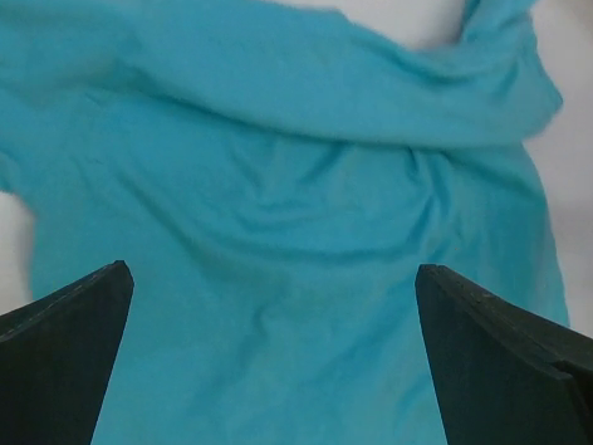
If you measured straight from the spot at pixel (435, 406) to the spot at pixel (476, 360) with a ruler, what would you get? Answer: ~31.3 centimetres
the depth at the spot at pixel (527, 4)? Answer: ~36.6 centimetres
Tell me if the spot at pixel (366, 312) is farther away than the spot at pixel (200, 243). Answer: yep
